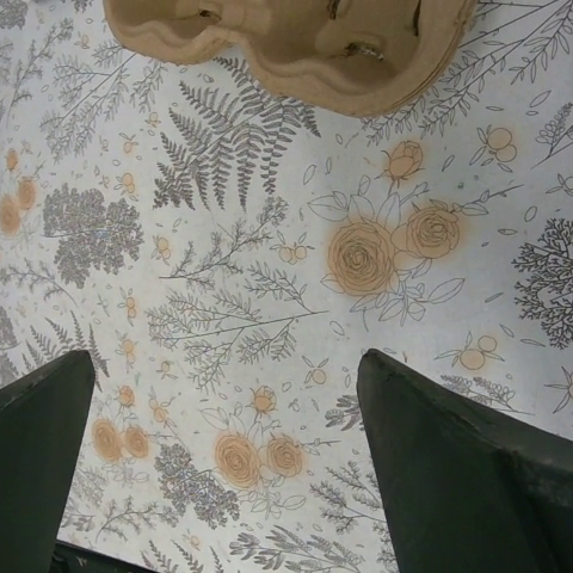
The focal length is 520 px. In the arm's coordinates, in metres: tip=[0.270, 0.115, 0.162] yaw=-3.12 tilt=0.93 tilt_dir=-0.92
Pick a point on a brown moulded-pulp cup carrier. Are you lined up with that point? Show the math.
Brown moulded-pulp cup carrier: at (349, 54)
Going straight down, the gripper lands at: (415, 286)
Error right in the picture ≈ -0.029 m
Error up in the picture ≈ 0.117 m
Picture right, in the arm's axes = (cos(yaw), sin(yaw)) = (cos(-3.12), sin(-3.12)) = (-1.000, -0.022)
Picture up, in the arm's axes = (-sin(yaw), cos(yaw)) = (0.022, -1.000)
Move = error right × picture right + error up × picture up = -0.029 × (-1.000, -0.022) + 0.117 × (0.022, -1.000) = (0.032, -0.116) m
Target = tip + move = (0.270, 0.115) + (0.032, -0.116) = (0.302, -0.001) m
Length of the move = √(0.032² + (-0.116)²) = 0.120 m
Lined up (within 0.02 m)? 0.120 ≥ 0.02, so no
